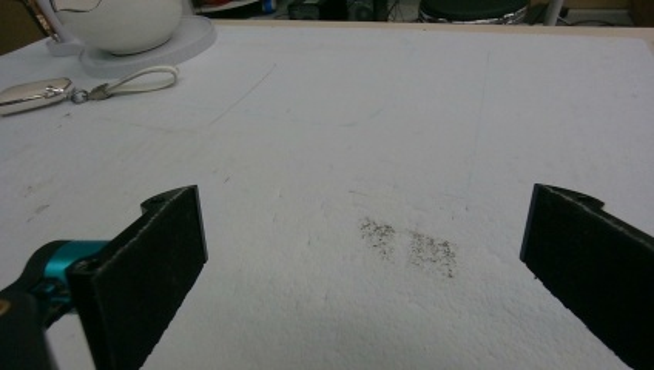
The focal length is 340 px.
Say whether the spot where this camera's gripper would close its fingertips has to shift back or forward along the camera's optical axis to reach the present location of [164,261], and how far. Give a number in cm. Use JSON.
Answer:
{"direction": "back", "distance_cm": 4.2}

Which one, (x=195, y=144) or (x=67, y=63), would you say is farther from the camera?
(x=67, y=63)

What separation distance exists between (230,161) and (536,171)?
19.6cm

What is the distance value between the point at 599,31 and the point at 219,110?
14.34 inches

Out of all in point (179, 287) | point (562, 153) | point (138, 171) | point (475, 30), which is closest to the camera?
point (179, 287)

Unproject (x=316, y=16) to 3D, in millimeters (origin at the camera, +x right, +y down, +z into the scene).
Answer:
(-46, -779, 1546)

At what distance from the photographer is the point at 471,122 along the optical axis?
0.237 meters

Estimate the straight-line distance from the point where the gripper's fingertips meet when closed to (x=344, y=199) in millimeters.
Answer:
85

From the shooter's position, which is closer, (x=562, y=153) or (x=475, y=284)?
(x=475, y=284)

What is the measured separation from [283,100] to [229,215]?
0.131 m

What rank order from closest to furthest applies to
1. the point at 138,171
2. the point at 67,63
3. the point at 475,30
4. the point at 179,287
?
the point at 179,287, the point at 138,171, the point at 475,30, the point at 67,63

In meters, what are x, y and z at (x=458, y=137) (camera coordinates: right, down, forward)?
(0.089, -0.031, 0.226)

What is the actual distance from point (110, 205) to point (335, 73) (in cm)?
21.7

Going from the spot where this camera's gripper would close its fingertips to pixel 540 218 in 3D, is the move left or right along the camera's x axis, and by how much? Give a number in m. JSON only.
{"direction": "right", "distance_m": 0.047}

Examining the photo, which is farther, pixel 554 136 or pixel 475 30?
pixel 475 30

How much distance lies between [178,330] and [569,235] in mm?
154

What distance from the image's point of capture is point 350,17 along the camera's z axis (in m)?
1.672

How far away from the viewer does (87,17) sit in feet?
1.114

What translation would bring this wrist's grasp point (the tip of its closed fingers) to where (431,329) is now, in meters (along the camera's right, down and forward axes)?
(0.034, 0.054, 0.026)

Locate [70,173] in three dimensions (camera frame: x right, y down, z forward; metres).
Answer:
(-0.194, -0.008, 0.251)

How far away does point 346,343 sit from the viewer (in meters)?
0.139

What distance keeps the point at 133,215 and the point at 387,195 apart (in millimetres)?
158

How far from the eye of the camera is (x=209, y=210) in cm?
20.4

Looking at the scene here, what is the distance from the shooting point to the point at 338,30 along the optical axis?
15.93 inches

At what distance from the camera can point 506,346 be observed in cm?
13.0

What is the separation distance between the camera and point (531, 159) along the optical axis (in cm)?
20.3

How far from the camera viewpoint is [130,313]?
2.37 inches
